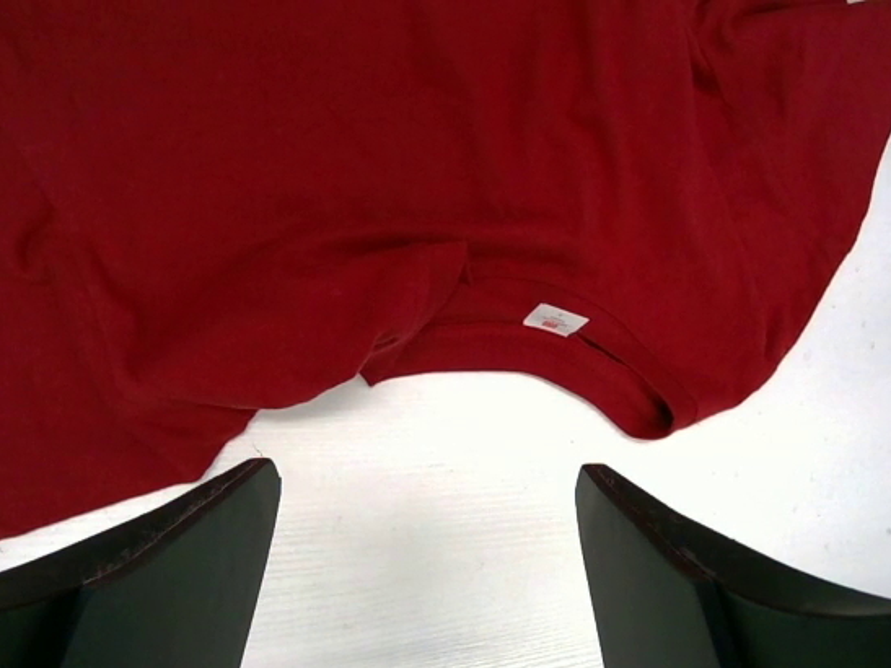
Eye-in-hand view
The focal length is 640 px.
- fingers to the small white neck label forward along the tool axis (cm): 15.2
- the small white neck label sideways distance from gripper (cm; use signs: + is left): -5.9
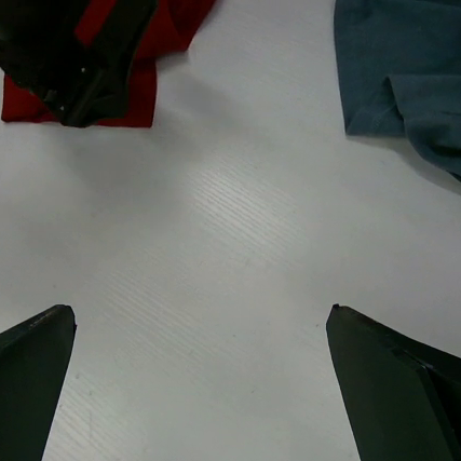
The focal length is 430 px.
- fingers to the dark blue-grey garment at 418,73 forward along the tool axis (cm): 25.1
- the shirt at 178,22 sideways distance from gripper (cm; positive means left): 2.0
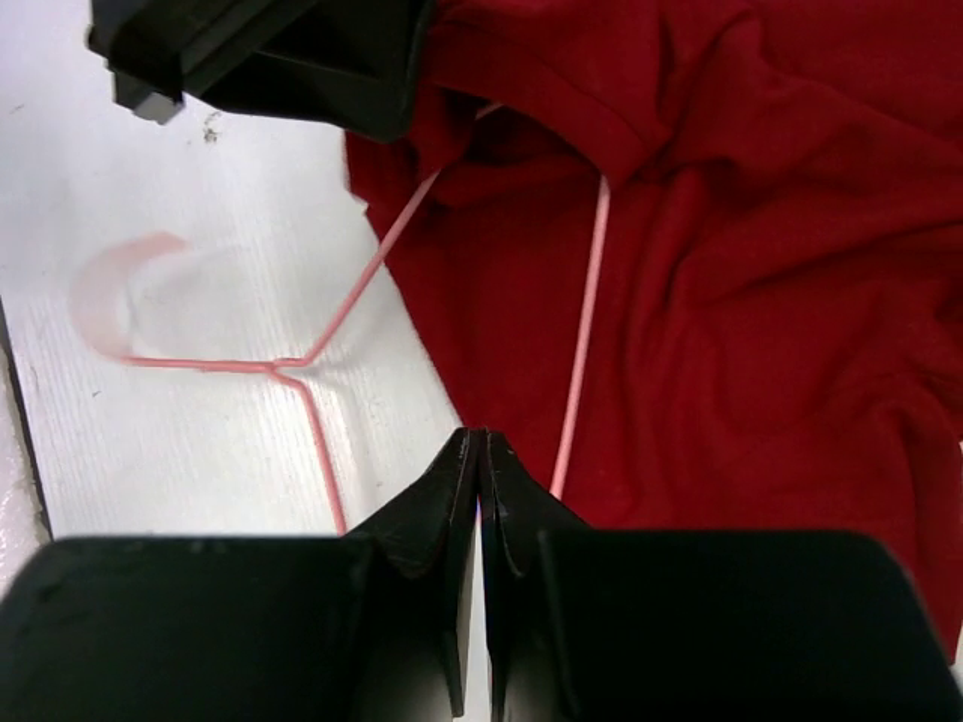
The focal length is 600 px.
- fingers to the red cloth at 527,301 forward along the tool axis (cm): 10.7
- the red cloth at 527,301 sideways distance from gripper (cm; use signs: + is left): -2.1
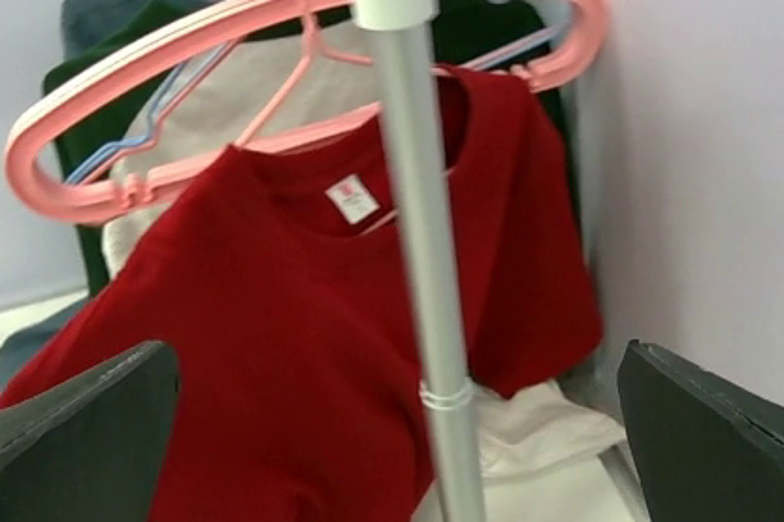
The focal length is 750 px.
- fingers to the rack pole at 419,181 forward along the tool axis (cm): 10.9
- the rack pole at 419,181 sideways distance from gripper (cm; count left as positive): -0.8
